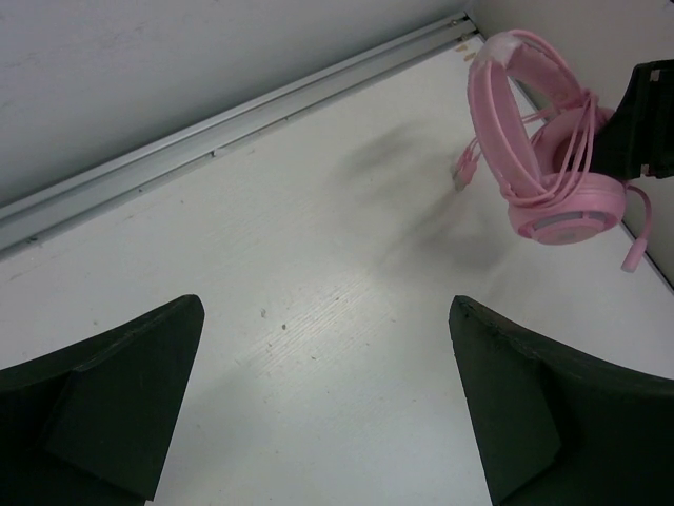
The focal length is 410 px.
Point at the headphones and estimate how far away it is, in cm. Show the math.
Location: (562, 202)
Edges: (511, 220), (597, 106)
Size in pixels = √((597 - 511)² + (220 - 106)²) = 143 px
Physical size ≈ 13.0 cm
Distance from the camera = focal length × physical size / size in pixels = 410 × 13.0 / 143 = 37.3 cm
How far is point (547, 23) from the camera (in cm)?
65.0
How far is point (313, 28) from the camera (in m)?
0.514
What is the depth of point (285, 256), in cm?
47.7
